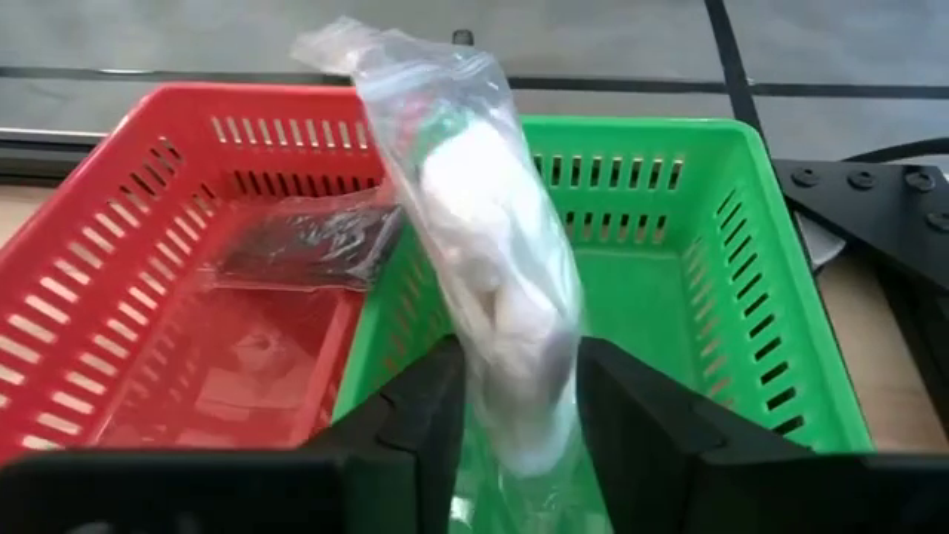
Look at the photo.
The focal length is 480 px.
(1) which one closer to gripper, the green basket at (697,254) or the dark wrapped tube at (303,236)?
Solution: dark wrapped tube
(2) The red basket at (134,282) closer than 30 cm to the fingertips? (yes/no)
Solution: yes
